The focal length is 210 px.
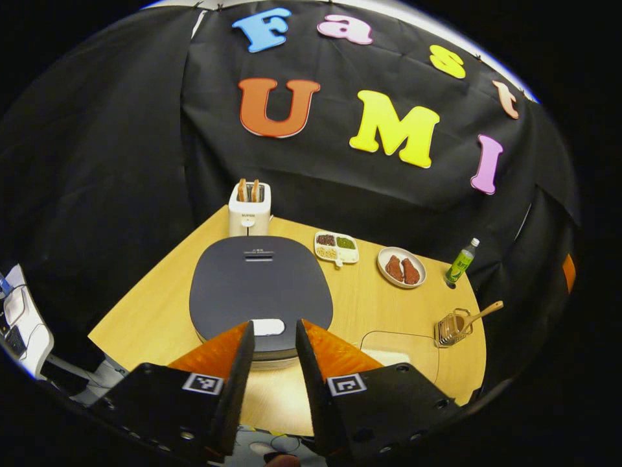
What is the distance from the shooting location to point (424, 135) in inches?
24.00

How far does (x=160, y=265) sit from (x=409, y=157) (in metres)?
0.925

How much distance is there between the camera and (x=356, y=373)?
0.231 feet

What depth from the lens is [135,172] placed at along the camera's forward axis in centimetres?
56.8

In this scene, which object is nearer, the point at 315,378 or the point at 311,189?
the point at 315,378

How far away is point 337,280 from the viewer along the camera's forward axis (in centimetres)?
55.0

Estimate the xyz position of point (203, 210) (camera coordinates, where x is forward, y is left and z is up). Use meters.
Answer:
(0.922, 0.532, 0.134)

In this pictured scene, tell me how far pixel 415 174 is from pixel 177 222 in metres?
1.111

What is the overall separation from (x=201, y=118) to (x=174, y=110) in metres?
0.137

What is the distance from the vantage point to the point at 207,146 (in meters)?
0.729

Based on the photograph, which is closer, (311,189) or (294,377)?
(294,377)

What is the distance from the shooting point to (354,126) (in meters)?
0.651

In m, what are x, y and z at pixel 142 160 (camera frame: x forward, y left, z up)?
(0.573, 0.659, 0.344)

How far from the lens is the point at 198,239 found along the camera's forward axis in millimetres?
585

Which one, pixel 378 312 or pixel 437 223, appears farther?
pixel 437 223

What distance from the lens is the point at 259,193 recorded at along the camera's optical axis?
616mm

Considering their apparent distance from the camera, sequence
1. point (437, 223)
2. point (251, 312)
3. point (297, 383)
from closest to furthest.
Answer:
point (251, 312), point (297, 383), point (437, 223)

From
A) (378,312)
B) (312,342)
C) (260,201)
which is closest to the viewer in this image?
(312,342)

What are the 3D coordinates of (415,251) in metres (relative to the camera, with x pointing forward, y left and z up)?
(0.862, -0.483, -0.092)

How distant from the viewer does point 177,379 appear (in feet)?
0.171

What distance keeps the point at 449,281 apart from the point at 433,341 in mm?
299

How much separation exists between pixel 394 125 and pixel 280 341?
2.628ft

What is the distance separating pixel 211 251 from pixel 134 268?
80.4cm
